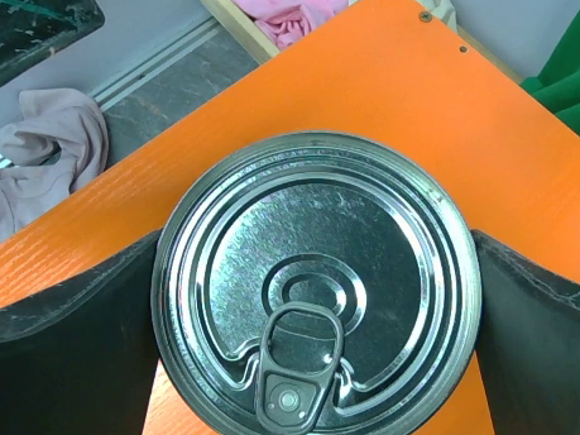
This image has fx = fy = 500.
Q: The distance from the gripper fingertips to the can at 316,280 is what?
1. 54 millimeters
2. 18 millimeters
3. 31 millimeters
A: 3.
